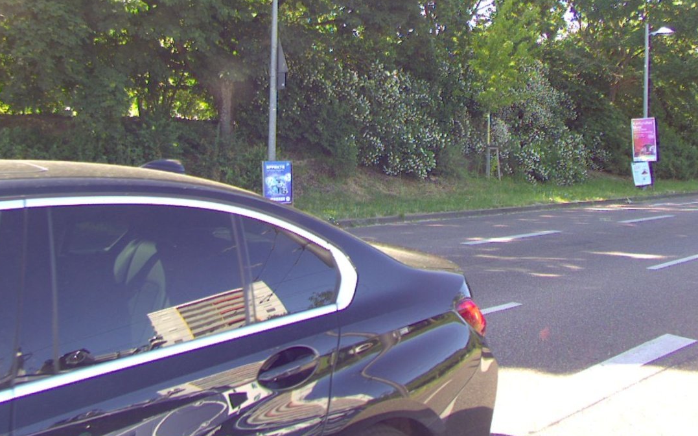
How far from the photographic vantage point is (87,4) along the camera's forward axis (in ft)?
40.9

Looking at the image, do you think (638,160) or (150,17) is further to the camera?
(638,160)

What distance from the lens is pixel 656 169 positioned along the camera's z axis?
32.2 metres

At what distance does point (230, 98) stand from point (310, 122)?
12.5 feet

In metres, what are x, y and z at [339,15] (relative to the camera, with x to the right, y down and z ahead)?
(-0.23, -4.52, 14.62)

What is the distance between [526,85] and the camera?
27472mm

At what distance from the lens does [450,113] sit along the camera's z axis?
23.0m

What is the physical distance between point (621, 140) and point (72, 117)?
24745mm

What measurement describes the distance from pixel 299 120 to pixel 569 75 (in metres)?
19.5

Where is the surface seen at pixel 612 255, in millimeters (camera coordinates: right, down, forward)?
(3889, 502, 10147)

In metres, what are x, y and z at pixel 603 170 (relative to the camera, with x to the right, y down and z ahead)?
(11.25, -2.14, 29.98)

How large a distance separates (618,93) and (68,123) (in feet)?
84.2

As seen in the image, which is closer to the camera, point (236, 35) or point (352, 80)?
point (236, 35)

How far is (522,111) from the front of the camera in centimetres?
2726

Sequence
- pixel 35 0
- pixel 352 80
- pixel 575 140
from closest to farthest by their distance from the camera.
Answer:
pixel 35 0 < pixel 352 80 < pixel 575 140

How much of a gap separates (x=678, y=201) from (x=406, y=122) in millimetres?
8972

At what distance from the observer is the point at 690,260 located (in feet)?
31.4

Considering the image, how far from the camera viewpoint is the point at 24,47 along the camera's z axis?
1094 cm

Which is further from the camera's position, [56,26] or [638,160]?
[638,160]

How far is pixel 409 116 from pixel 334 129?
369 centimetres

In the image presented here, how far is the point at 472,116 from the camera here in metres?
25.7

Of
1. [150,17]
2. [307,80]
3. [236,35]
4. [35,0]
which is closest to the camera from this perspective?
[35,0]

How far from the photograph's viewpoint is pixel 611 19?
114 ft
